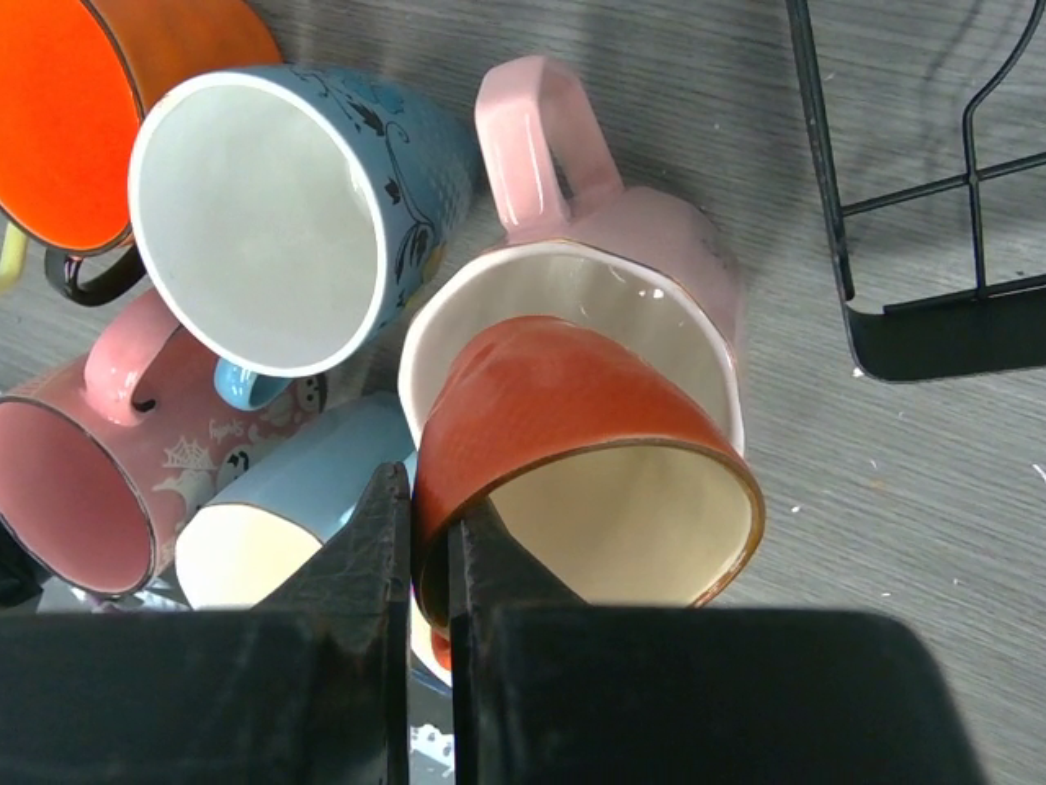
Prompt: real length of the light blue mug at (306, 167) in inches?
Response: Roughly 3.9 in

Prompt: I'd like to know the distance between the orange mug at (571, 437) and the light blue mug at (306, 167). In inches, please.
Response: Roughly 4.9 in

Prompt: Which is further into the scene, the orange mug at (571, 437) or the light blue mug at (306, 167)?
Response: The light blue mug

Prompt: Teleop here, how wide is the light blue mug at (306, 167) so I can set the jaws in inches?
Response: Roughly 2.8 in

